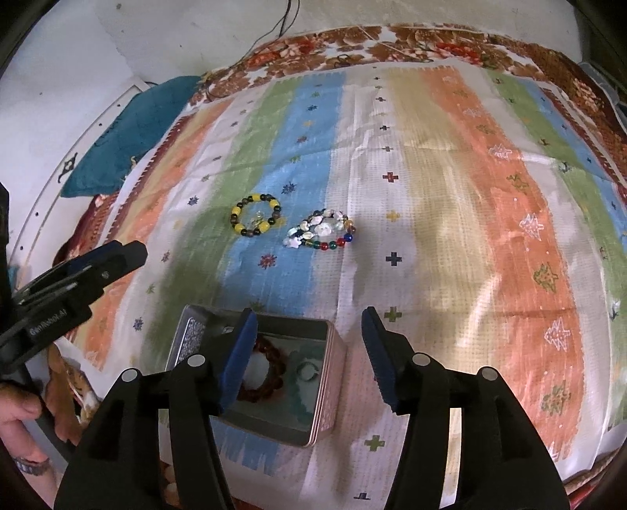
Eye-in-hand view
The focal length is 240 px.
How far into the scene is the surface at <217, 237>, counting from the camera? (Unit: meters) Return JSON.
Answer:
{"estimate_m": 0.322}
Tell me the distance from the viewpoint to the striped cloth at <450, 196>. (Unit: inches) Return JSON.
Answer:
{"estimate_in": 9.6}
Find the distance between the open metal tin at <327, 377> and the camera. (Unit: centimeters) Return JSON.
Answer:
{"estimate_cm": 14.3}
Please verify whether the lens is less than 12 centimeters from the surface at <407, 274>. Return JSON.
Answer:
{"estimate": false}
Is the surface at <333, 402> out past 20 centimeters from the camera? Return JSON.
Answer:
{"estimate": false}
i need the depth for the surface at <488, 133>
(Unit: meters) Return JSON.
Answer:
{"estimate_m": 0.280}
